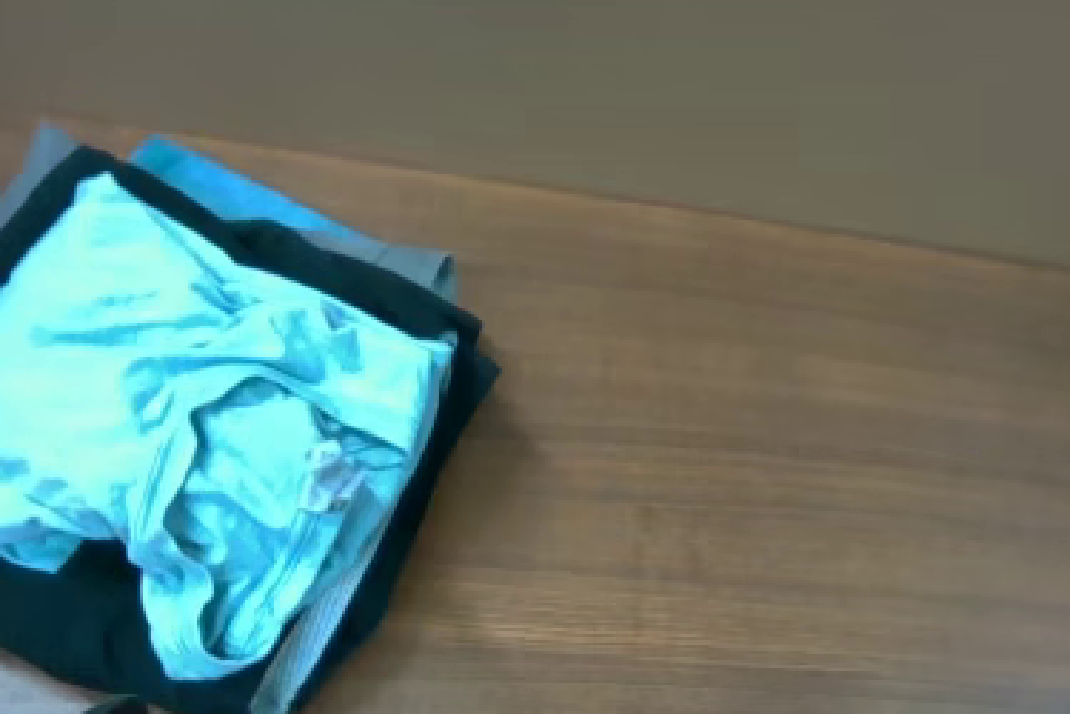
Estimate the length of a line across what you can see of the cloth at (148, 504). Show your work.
Real span ~ 24.5 cm
Edge pixels: (74, 685), (266, 223)
Span in pixels = sqrt((266 - 74)**2 + (685 - 223)**2) = 500 px
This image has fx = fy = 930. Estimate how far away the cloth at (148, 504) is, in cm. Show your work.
Depth = focal length * real span / span in pixels = 930 * 24.5 / 500 = 45.6 cm
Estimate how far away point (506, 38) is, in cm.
62.2
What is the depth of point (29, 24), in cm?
61.1
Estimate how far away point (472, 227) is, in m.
0.69
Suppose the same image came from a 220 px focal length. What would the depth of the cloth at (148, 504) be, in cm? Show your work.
Depth = focal length * real span / span in pixels = 220 * 24.5 / 500 = 10.8 cm
